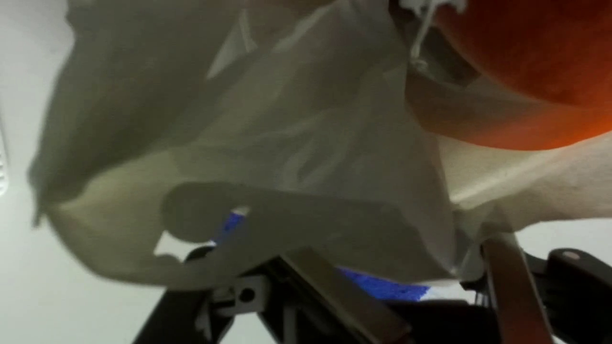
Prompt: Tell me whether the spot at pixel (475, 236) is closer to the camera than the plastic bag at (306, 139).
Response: yep

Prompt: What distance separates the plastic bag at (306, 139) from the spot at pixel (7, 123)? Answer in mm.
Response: 186 mm

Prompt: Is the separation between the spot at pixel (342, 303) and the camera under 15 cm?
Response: yep

